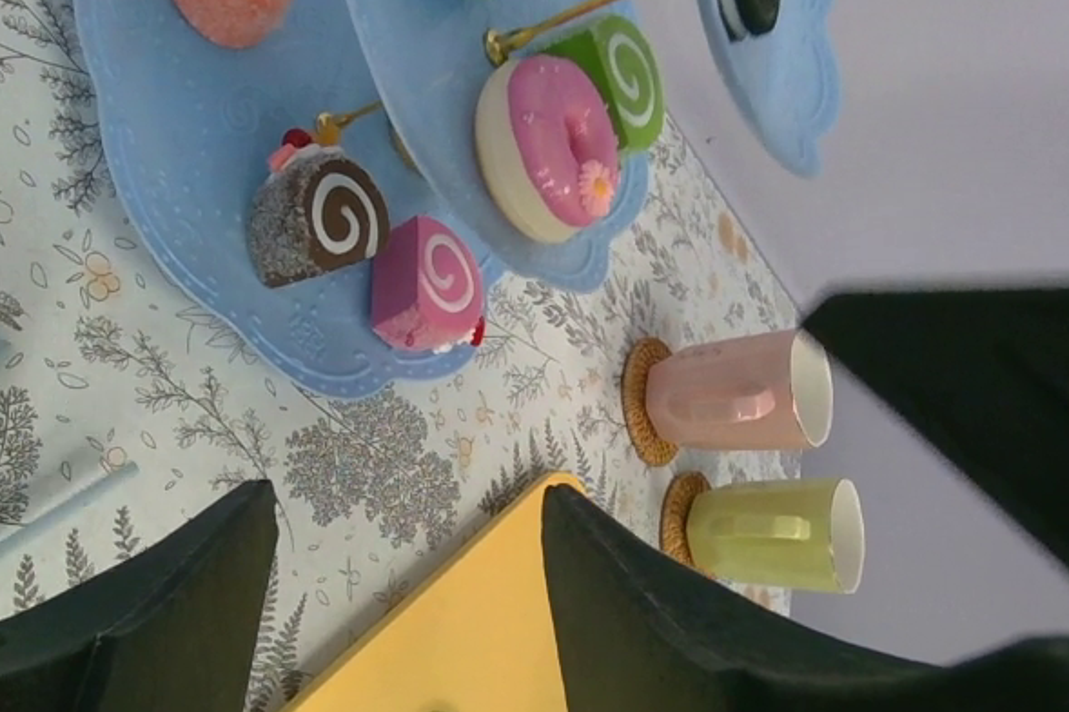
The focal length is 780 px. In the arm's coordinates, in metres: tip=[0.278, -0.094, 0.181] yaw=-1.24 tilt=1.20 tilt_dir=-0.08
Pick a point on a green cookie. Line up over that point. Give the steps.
Green cookie: pixel (607, 46)
Spot straight below the gripper: (45, 504)
Gap right in the picture ≈ 0.150 m
Gap up in the picture ≈ 0.183 m
Picture right, in the arm's axes = (cos(yaw), sin(yaw)) = (cos(-1.24), sin(-1.24)) = (0.325, -0.946)
Picture up, in the arm's axes = (-sin(yaw), cos(yaw)) = (0.946, 0.325)
Move = gap right × picture right + gap up × picture up = 0.150 × (0.325, -0.946) + 0.183 × (0.946, 0.325) = (0.222, -0.082) m
Target = tip + move = (0.278, -0.094) + (0.222, -0.082) = (0.500, -0.176) m
Length of the move = √(0.222² + (-0.082)²) = 0.237 m
Lined up before the move (within 0.02 m)? 0.237 ≥ 0.02, so no
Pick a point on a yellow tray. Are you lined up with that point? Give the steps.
Yellow tray: pixel (458, 654)
Spot straight below the gripper: (45, 504)
Gap right in the picture ≈ 0.219 m
Gap up in the picture ≈ -0.075 m
Picture right, in the arm's axes = (cos(yaw), sin(yaw)) = (cos(-1.24), sin(-1.24)) = (0.325, -0.946)
Picture up, in the arm's axes = (-sin(yaw), cos(yaw)) = (0.946, 0.325)
Move = gap right × picture right + gap up × picture up = 0.219 × (0.325, -0.946) + (-0.075) × (0.946, 0.325) = (0.000, -0.232) m
Target = tip + move = (0.278, -0.094) + (0.000, -0.232) = (0.278, -0.326) m
Length of the move = √(0.000² + (-0.232)²) = 0.232 m
Lined up (within 0.02 m)? 0.232 ≥ 0.02, so no
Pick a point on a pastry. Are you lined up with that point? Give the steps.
Pastry: pixel (549, 149)
Spot straight below the gripper: (45, 504)
Gap right in the picture ≈ 0.108 m
Gap up in the picture ≈ 0.124 m
Picture right, in the arm's axes = (cos(yaw), sin(yaw)) = (cos(-1.24), sin(-1.24)) = (0.325, -0.946)
Picture up, in the arm's axes = (-sin(yaw), cos(yaw)) = (0.946, 0.325)
Move = gap right × picture right + gap up × picture up = 0.108 × (0.325, -0.946) + 0.124 × (0.946, 0.325) = (0.152, -0.062) m
Target = tip + move = (0.278, -0.094) + (0.152, -0.062) = (0.430, -0.156) m
Length of the move = √(0.152² + (-0.062)²) = 0.164 m
Lined up (within 0.02 m)? 0.164 ≥ 0.02, so no
